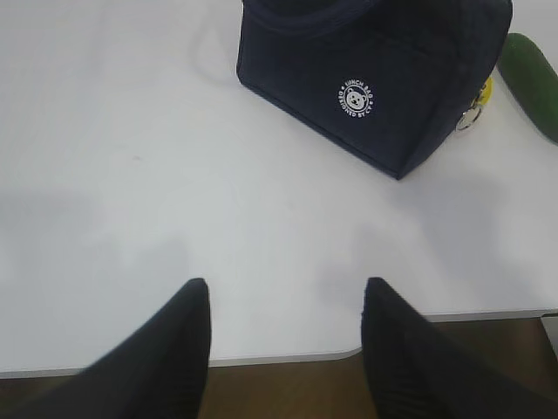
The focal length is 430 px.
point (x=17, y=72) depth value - 42.9 centimetres
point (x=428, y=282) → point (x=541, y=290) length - 8.9 centimetres
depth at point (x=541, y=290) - 33.5 centimetres
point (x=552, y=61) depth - 51.3 centimetres
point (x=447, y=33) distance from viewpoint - 29.1 centimetres
